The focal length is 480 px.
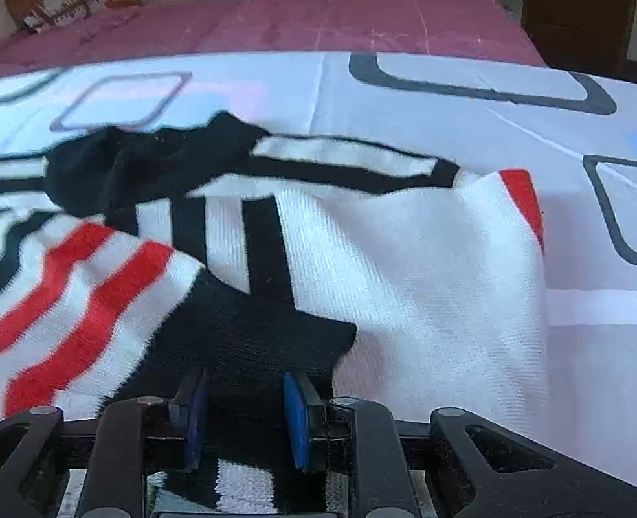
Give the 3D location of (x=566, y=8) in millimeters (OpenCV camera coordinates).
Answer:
(1553, -1450, 2258)

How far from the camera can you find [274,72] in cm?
39.7

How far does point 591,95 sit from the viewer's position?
372 mm

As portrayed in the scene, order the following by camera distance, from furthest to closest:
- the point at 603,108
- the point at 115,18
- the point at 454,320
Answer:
the point at 115,18, the point at 603,108, the point at 454,320

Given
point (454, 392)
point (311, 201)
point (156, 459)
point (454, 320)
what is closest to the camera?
point (156, 459)

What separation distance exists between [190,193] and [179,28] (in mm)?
1405

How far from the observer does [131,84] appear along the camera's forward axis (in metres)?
0.40

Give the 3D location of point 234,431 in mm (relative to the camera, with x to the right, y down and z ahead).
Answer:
(-26, 57, 146)

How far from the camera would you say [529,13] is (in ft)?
7.59

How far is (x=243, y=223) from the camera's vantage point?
230 millimetres

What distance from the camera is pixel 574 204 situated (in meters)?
0.25

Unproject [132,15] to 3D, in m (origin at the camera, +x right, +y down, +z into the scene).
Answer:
(-0.718, -0.998, 1.629)

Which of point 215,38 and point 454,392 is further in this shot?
point 215,38

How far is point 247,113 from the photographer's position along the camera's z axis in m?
0.34

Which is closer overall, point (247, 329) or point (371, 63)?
point (247, 329)

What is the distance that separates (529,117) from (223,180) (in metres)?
0.24

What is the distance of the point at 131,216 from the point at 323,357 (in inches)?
5.22

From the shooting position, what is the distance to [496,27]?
1222 mm

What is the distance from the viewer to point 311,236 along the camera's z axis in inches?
8.65

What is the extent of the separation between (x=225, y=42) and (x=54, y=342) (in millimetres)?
1178

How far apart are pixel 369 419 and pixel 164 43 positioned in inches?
57.54

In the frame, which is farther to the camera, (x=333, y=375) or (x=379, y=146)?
(x=379, y=146)

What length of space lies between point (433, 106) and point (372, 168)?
113 mm
